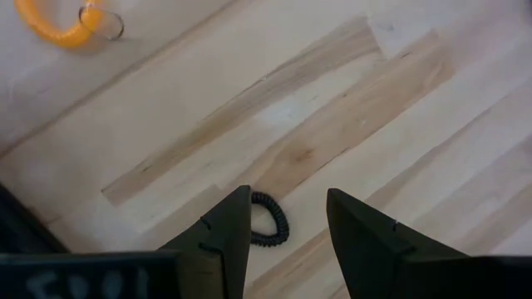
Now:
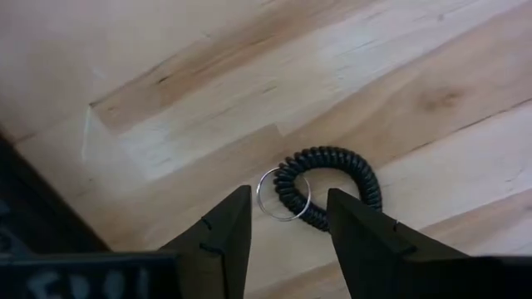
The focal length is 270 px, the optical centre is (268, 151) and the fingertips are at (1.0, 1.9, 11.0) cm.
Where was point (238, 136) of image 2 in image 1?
[193, 195]
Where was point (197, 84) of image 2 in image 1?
[166, 168]
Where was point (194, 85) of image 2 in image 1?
[164, 169]
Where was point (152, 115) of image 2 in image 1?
[140, 191]
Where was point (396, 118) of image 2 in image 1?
[282, 169]
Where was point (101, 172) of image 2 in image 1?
[107, 234]
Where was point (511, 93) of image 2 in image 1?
[338, 145]
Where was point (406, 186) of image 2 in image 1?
[296, 210]
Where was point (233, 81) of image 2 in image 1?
[187, 164]
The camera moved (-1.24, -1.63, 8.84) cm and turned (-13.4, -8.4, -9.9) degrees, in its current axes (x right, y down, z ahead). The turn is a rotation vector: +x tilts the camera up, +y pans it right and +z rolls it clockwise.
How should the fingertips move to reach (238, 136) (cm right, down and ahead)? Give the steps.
Match in image 1: (193, 195)
Lens distortion: small, but the point shifts too little to triangulate reliably
Depth: about 12.0 cm
Right of the camera = (x - centre x) * depth / focal length = (238 - 268) * 12.0 / 270 = -1.3 cm
Down from the camera = (y - centre y) * depth / focal length = (136 - 151) * 12.0 / 270 = -0.7 cm
From the fingertips = (right, down, depth) - fingertips = (-1.3, -0.7, 12.0) - (1.0, 1.9, 11.0) = (-2.3, -2.6, 1.0) cm
Would closing now pinch that exact spot? no
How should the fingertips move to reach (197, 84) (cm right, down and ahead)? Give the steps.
Match in image 1: (166, 168)
Lens distortion: small
With the camera's turn undone = (166, 168) rotated by (13.4, 8.4, 9.9) degrees = (212, 91)
Shift in x = 212 - 197 = 15 px
Pixels from centre = 212 - 268 = -56 px
Depth = (focal length * move right - pixels from centre * move ahead) / shift = (270 * (-1.24) - (-56) * 8.84) / 15 = (-334.8 - (-495.04)) / 15 = 160.24 / 15 = 10.7 cm
Right of the camera = (x - centre x) * depth / focal length = (197 - 268) * 10.7 / 270 = -2.8 cm
Down from the camera = (y - centre y) * depth / focal length = (84 - 151) * 10.7 / 270 = -2.7 cm
From the fingertips = (right, down, depth) - fingertips = (-2.8, -2.7, 10.7) - (1.0, 1.9, 11.0) = (-3.8, -4.6, -0.3) cm
Would closing now pinch that exact spot? no
